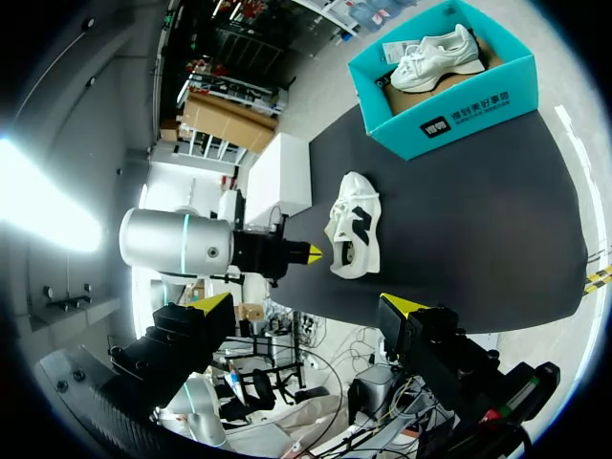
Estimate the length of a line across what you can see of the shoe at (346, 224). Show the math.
Actual span ≈ 12.6 cm
Opposite edges: (327, 224), (376, 226)
Span in the image = √((376 − 327)² + (226 − 224)²) = 49 px
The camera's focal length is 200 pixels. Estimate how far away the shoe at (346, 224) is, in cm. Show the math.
Depth = focal length × actual span ÷ span in the image = 200 × 12.6 ÷ 49 = 51.4 cm
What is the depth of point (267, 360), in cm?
183.3
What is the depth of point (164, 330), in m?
0.061
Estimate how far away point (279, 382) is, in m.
1.927
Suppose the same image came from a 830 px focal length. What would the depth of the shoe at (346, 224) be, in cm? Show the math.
Depth = focal length × actual span ÷ span in the image = 830 × 12.6 ÷ 49 = 213.4 cm
